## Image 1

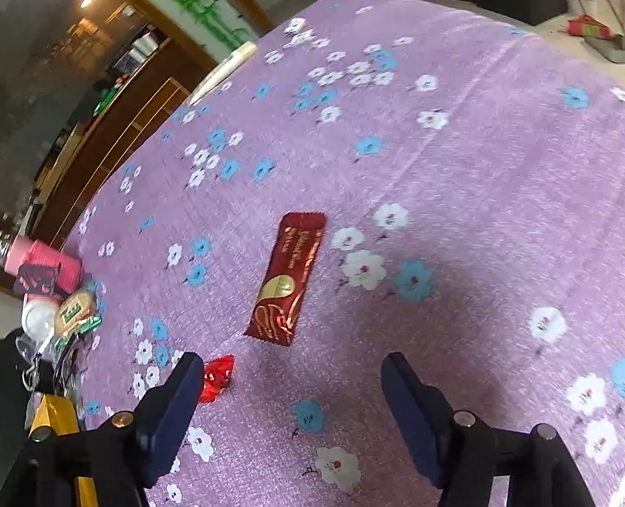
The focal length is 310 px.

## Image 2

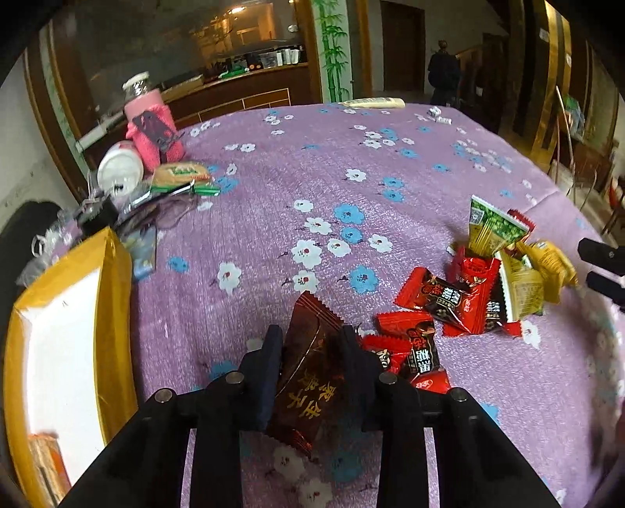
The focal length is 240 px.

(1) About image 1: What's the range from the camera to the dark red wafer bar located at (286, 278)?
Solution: 18 cm
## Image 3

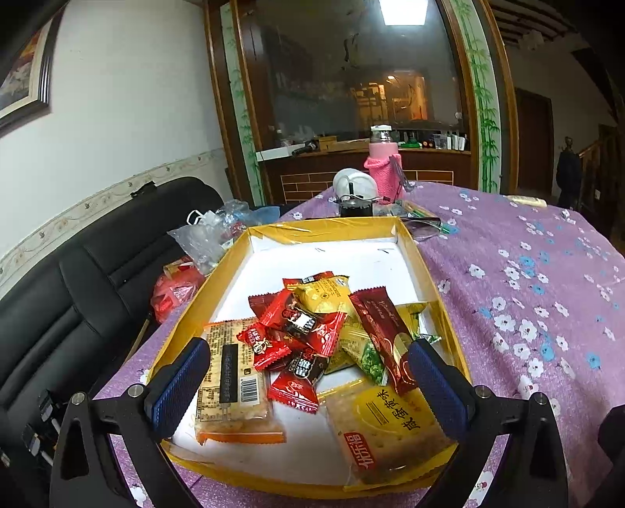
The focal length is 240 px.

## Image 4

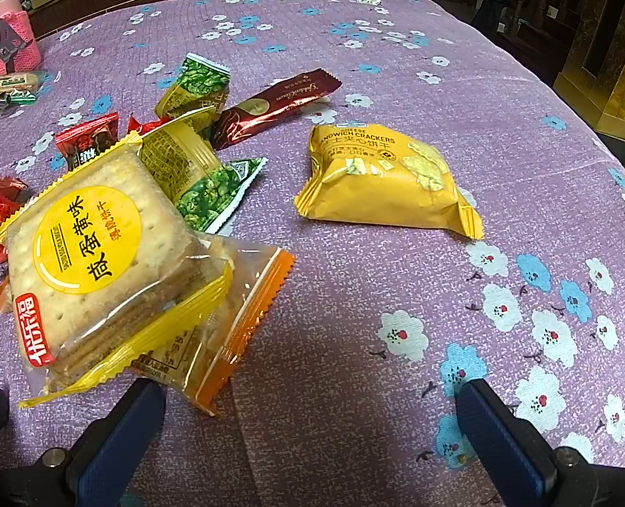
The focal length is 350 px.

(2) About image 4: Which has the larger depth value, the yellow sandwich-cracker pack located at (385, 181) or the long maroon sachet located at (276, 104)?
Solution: The long maroon sachet
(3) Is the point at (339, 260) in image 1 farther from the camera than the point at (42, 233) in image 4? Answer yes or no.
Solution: Yes
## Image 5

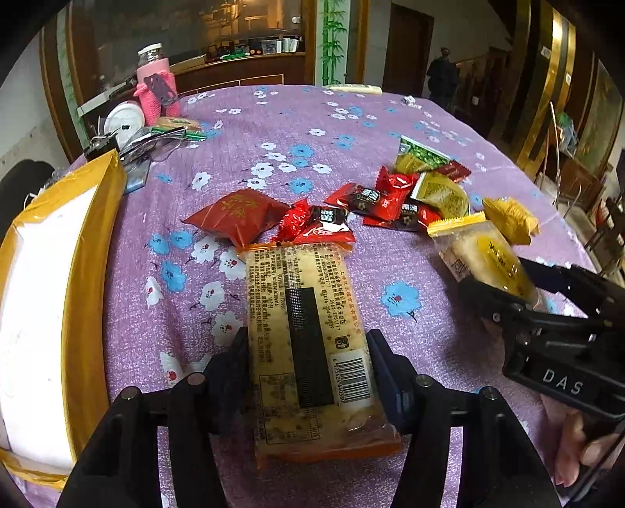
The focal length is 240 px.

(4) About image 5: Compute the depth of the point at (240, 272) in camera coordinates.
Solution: 15 cm
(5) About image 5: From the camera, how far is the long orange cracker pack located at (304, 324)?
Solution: 11 cm
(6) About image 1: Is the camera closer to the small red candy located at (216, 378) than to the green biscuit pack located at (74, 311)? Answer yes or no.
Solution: Yes
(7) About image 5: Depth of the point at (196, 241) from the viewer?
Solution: 16 cm
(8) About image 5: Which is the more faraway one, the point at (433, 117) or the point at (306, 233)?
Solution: The point at (433, 117)
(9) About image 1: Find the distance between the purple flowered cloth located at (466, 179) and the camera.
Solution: 16 cm
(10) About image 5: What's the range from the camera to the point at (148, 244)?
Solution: 14 cm
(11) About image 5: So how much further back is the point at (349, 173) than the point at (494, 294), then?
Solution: 12 cm
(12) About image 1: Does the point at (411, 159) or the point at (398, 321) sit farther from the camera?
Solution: The point at (411, 159)
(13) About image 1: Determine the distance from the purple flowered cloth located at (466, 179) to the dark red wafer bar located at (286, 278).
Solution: 12 cm
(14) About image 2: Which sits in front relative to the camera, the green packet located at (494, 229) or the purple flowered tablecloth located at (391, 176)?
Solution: The green packet
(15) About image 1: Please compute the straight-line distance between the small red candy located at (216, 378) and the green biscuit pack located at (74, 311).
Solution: 30 cm
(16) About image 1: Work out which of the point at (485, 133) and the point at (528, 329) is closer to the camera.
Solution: The point at (528, 329)
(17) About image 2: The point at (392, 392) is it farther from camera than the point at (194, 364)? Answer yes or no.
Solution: No
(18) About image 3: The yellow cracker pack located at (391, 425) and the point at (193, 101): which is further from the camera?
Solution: The point at (193, 101)
